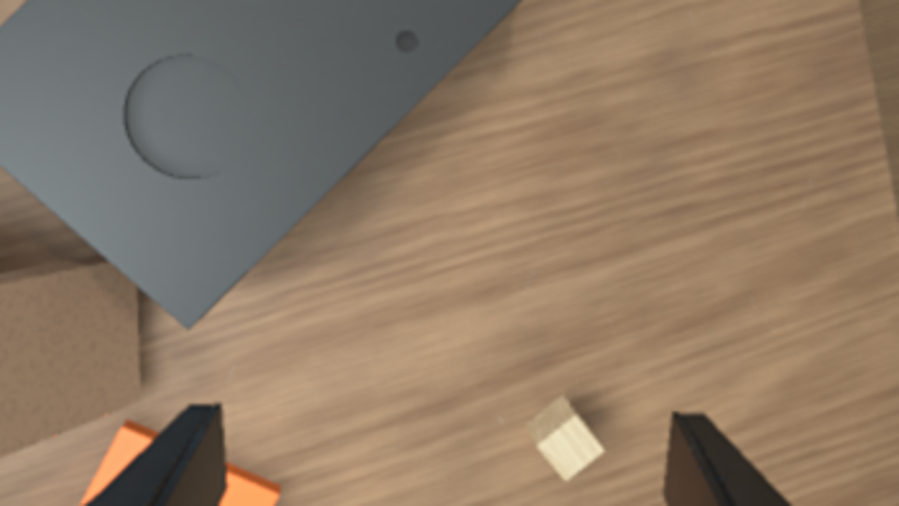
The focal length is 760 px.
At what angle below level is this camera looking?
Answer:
76°
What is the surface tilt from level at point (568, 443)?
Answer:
1°
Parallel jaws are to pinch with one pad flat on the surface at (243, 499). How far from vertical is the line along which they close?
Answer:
0°
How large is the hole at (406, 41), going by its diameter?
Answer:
0.3 inches
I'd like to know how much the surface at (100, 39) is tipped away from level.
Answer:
0°
